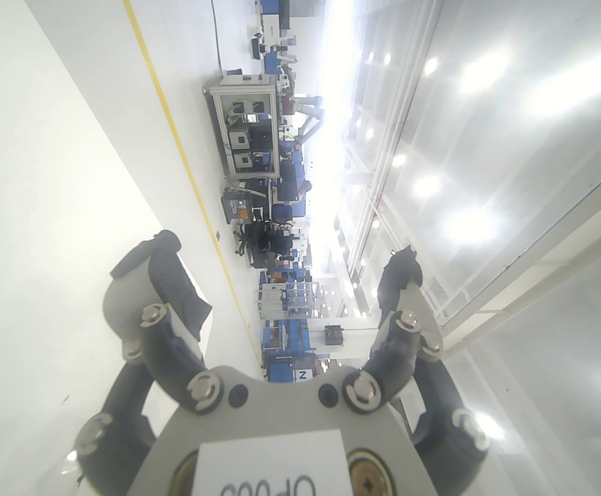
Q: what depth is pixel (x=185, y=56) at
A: 224.8 centimetres.
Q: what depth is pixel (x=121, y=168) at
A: 43.7 centimetres.
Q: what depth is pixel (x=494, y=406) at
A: 361.0 centimetres.
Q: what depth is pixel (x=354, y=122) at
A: 521.1 centimetres.
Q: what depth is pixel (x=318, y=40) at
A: 430.1 centimetres.
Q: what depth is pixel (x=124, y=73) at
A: 140.3 centimetres.
